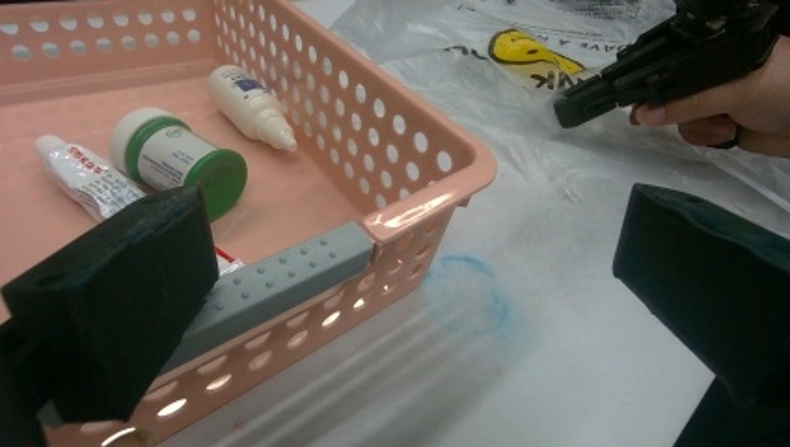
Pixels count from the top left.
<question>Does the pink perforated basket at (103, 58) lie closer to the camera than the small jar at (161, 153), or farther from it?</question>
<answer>Farther</answer>
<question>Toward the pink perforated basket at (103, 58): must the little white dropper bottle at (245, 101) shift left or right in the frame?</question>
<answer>Left</answer>
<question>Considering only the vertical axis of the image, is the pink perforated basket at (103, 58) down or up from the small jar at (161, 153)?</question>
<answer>Up</answer>
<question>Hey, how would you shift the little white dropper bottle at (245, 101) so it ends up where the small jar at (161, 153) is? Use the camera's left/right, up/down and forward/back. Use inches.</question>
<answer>Left: 0.8 inches, then down: 1.6 inches, then back: 2.2 inches</answer>
